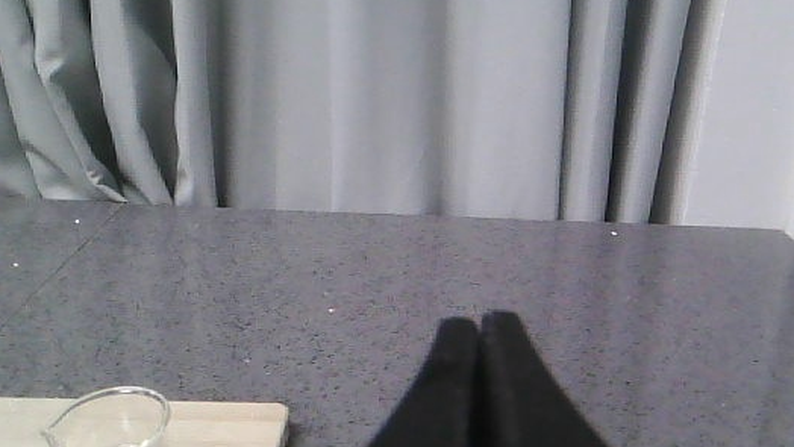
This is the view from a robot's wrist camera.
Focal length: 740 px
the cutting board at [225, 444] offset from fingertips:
14.0 centimeters to the left; 21.3 centimeters down; 23.1 centimeters forward.
